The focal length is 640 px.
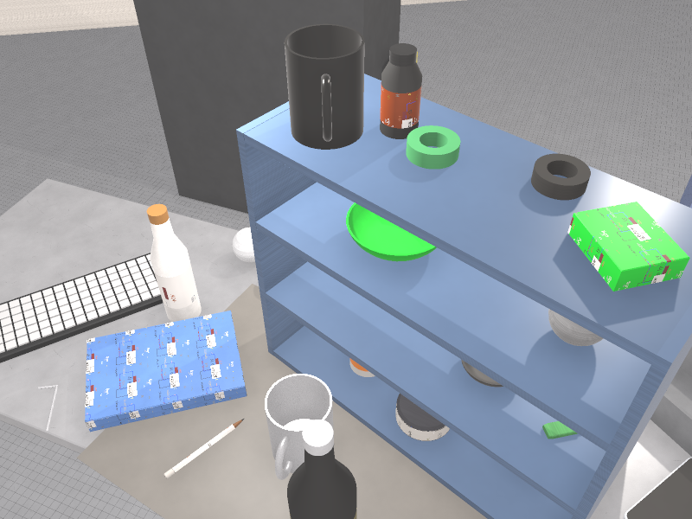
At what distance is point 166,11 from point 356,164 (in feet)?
5.57

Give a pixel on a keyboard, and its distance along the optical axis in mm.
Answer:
(76, 306), 1127 mm

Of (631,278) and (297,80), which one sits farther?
(297,80)

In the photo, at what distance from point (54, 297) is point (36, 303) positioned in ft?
0.10

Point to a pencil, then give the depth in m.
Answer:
(201, 450), 0.930 m

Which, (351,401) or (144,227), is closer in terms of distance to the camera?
(351,401)

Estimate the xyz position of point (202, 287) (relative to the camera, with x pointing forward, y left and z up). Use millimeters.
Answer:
(1182, 264, -52)

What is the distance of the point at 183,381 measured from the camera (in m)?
0.99

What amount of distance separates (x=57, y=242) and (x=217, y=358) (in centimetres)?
48.4

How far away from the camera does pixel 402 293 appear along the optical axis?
0.77 metres

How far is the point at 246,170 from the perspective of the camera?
2.654ft

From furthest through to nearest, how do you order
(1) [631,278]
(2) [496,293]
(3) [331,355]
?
(3) [331,355] → (2) [496,293] → (1) [631,278]

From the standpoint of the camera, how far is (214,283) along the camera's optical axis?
119.0 centimetres

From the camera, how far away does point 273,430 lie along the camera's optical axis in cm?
85.6

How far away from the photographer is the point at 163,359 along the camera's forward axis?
1.03m

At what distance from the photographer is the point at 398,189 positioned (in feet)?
2.25

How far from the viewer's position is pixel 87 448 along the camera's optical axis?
3.094 ft

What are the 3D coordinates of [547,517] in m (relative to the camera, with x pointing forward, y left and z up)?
(0.849, -0.266, -0.342)

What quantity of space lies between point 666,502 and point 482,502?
25.0 cm

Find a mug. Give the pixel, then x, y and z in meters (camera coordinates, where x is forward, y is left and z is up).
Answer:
(294, 412), at (0.956, 0.077, -0.227)
